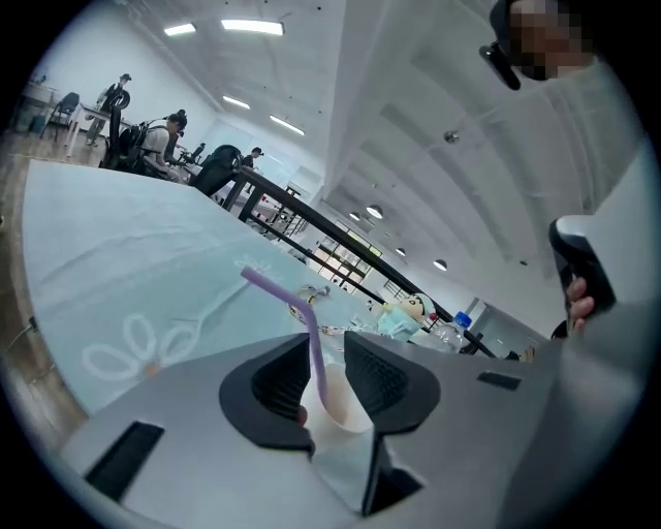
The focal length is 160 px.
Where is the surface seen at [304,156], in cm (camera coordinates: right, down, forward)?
(-77.2, -324.0, 425.0)

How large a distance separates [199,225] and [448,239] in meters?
6.591

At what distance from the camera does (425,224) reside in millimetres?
5215

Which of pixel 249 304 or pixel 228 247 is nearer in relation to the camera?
pixel 249 304

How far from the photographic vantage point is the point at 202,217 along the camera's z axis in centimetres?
47.6

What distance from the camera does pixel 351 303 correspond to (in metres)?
0.744

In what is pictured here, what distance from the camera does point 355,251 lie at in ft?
3.146

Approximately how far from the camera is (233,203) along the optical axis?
0.914 metres

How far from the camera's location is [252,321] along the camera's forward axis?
0.875ft

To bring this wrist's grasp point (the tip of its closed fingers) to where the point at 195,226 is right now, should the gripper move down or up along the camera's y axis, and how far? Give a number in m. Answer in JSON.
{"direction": "up", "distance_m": 0.162}

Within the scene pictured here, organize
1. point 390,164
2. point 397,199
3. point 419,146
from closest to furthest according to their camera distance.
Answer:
point 419,146 < point 390,164 < point 397,199

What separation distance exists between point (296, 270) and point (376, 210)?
152.26 inches

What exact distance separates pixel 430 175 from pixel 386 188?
1.921 metres

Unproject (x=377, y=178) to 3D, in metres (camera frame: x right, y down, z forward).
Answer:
(1.583, -2.727, 4.631)

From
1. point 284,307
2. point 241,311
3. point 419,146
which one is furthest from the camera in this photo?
point 419,146

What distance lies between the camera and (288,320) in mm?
335

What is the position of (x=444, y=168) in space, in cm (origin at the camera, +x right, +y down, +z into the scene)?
(241.8, -193.9, 253.7)

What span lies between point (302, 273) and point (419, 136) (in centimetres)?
343.6

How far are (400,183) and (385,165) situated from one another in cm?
70.9

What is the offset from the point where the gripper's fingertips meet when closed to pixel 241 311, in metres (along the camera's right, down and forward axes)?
(-0.178, 0.044, 0.161)

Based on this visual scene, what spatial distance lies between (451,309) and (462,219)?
303.4 centimetres

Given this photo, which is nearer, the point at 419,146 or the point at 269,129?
the point at 419,146

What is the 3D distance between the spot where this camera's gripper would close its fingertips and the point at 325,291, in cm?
52.0

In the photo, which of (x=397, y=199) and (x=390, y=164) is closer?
(x=390, y=164)

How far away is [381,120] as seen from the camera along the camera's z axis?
2.429m

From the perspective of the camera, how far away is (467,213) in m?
3.118

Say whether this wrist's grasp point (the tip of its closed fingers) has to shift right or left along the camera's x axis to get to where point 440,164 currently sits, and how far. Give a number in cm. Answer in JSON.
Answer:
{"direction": "right", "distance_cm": 230.1}
